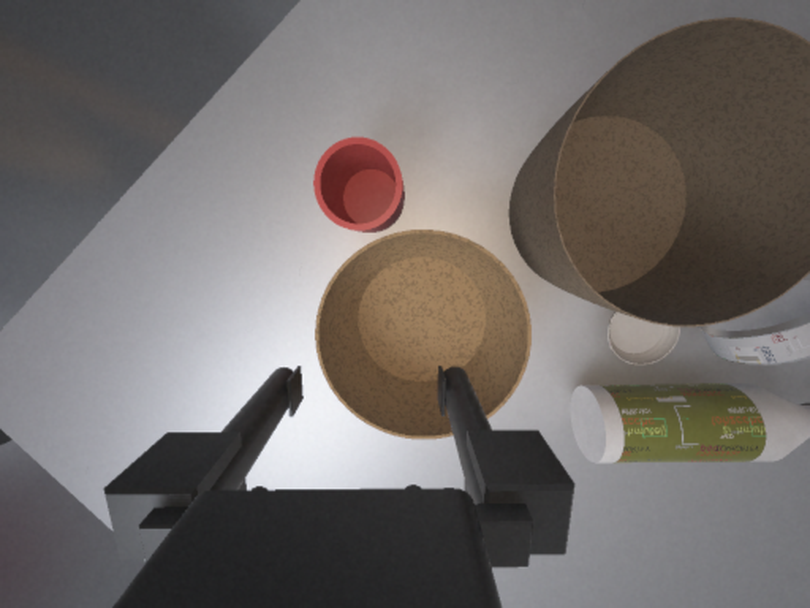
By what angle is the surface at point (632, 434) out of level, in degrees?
12 deg
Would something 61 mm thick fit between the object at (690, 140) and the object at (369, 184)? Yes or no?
yes
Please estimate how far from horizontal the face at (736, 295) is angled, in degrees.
89 deg
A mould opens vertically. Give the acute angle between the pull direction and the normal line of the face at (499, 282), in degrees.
77 deg
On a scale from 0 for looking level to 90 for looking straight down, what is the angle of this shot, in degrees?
80 deg
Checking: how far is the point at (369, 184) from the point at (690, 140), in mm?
279 mm
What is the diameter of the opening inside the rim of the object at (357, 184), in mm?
58 mm
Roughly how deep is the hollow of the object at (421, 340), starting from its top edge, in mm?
71 mm
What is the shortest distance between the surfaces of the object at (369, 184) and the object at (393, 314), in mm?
9 mm
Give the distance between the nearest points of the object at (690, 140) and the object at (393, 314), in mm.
25 mm
